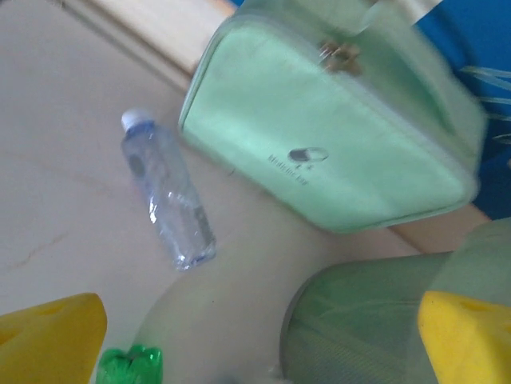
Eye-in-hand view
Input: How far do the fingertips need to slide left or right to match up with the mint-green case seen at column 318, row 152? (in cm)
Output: right: 5.4
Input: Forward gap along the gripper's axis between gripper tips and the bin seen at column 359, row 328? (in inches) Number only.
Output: 4.7
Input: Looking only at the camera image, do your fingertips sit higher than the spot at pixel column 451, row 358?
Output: Yes.
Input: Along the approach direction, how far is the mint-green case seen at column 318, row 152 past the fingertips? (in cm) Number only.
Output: 20.5
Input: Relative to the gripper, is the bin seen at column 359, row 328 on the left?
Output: No.
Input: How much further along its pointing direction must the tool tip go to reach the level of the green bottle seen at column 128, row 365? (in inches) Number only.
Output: 4.5
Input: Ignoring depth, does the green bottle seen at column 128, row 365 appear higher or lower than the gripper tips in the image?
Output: Lower.
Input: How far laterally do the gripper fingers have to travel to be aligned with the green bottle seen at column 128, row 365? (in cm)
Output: left: 11.7
